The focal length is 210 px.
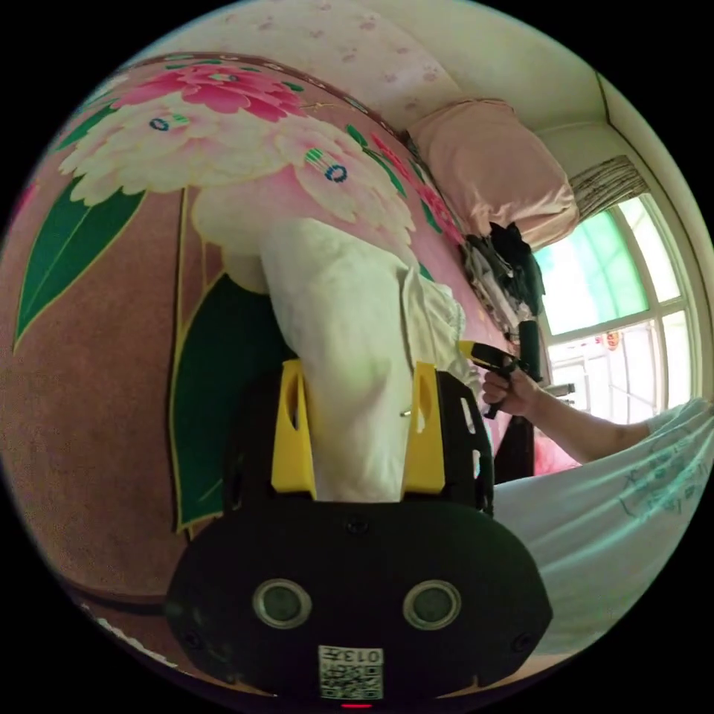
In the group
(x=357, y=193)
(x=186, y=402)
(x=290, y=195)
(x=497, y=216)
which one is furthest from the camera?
(x=497, y=216)

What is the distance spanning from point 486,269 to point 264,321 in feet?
2.73

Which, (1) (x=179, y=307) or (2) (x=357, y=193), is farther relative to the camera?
(2) (x=357, y=193)

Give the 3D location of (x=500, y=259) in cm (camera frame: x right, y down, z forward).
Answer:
(54.5, -39.5, 64.0)

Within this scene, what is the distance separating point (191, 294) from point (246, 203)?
0.407ft

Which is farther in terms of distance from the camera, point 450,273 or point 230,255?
point 450,273

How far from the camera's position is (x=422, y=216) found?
0.55 meters

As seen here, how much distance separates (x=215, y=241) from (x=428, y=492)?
0.22 meters

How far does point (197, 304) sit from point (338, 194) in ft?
0.95

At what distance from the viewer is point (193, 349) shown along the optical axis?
11.7 cm

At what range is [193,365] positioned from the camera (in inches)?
4.50

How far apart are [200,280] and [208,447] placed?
4.78 inches

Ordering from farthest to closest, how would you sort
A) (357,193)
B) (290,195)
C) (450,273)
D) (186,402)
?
(450,273)
(357,193)
(290,195)
(186,402)

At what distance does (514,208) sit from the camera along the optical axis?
0.77 metres

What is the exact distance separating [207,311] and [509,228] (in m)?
1.03

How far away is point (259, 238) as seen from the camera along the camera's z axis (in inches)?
6.63

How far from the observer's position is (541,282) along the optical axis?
0.64m

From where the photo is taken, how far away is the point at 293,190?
0.21 metres

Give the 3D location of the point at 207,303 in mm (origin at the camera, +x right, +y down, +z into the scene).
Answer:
(-112, -44, 128)

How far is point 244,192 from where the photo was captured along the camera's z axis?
162mm

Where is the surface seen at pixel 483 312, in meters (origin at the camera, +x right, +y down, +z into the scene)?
(0.498, -0.201, 0.739)

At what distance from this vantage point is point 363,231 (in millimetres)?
290
